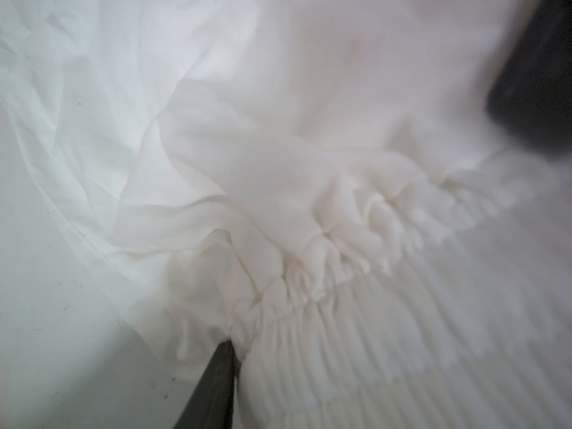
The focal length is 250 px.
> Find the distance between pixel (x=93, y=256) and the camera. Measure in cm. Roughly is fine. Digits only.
15
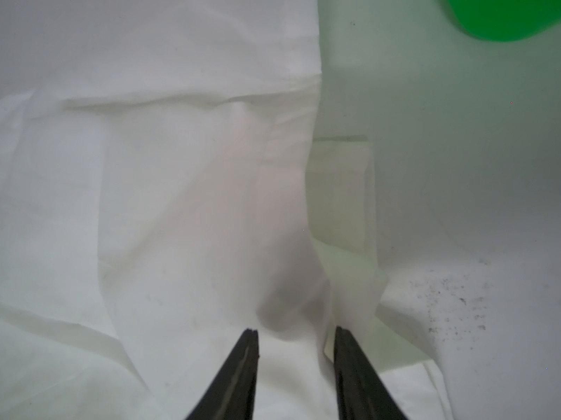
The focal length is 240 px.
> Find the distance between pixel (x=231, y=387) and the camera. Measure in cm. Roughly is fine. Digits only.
7
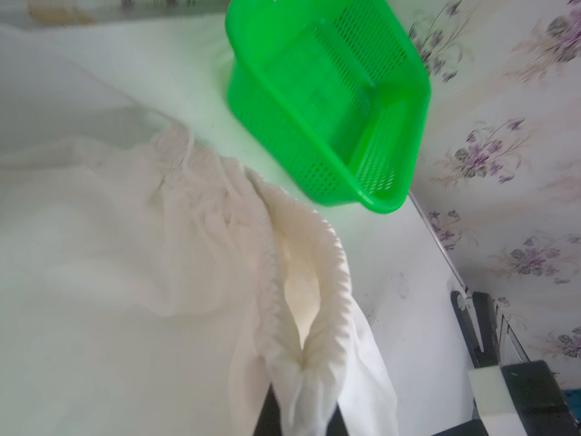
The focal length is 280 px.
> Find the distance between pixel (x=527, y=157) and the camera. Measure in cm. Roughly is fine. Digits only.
48
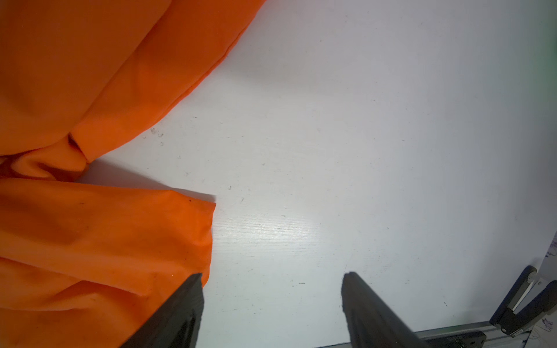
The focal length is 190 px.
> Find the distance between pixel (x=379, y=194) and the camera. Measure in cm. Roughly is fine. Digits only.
28
